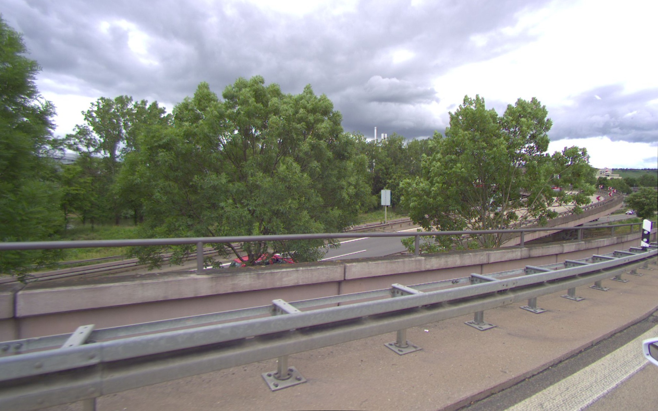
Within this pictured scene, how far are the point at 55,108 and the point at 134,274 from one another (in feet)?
47.5

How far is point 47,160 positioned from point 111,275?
1502cm

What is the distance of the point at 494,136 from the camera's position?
11874 millimetres

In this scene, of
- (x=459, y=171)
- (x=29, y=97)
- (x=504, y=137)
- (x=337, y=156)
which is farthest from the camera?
(x=504, y=137)

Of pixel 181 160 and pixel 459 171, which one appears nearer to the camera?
pixel 181 160

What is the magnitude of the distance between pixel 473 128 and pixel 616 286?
22.9 feet

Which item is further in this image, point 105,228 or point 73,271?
point 105,228

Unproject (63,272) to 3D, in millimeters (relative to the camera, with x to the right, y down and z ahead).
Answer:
(-14679, 3382, 18485)

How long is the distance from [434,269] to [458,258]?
1.52 feet

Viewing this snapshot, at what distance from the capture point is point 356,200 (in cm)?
1136

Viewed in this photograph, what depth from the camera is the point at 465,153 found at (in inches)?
474

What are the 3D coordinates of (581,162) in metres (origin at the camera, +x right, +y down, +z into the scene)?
(9.45, -1.66, 12.74)

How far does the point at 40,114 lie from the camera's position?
7.59 metres

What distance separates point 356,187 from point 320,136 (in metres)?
2.53

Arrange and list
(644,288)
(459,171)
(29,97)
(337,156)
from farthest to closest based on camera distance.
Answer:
(459,171)
(337,156)
(29,97)
(644,288)

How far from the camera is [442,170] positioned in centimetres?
1227

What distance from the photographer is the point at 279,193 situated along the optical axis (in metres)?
8.33

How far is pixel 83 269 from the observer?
19.0 m

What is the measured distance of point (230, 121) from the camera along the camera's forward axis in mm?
9122

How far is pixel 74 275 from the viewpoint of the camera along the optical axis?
774 inches

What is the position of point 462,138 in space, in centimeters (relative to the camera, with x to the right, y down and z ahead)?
(457, -233, 1174)

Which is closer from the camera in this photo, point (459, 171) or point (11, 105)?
point (11, 105)

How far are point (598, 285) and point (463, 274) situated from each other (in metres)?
2.92
